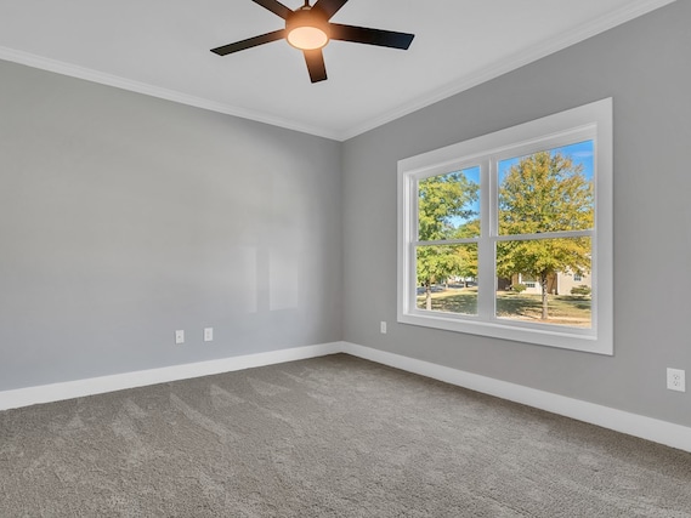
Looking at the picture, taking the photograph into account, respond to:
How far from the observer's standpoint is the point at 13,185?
2887 millimetres

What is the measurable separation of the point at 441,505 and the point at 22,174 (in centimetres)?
348

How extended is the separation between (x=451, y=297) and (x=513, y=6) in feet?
7.51

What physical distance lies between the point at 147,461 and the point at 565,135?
3328 mm

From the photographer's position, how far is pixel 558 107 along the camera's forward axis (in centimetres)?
279

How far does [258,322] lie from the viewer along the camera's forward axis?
406cm

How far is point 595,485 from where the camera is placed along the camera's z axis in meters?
1.87

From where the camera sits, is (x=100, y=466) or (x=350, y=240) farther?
(x=350, y=240)

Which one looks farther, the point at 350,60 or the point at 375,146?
the point at 375,146

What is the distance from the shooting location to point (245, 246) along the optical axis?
3998 millimetres

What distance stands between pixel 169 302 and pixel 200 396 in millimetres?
914

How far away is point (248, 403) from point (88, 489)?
4.05ft

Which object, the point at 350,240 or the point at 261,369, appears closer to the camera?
the point at 261,369

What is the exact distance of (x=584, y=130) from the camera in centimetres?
270

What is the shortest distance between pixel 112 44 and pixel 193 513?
9.76 ft

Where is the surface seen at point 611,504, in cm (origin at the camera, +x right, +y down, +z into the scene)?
(117, 108, 174)

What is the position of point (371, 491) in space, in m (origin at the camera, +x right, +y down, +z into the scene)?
(0.12, 1.08, 1.83)

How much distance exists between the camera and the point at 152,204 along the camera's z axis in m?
3.47

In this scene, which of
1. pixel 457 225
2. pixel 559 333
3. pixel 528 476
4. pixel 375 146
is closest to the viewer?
pixel 528 476

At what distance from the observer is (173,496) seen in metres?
1.78

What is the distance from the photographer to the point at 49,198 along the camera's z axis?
3.02 metres

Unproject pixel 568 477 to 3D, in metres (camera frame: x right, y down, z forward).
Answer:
(1.10, 1.08, 1.95)

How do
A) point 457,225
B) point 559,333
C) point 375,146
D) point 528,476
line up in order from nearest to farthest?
point 528,476 → point 559,333 → point 457,225 → point 375,146
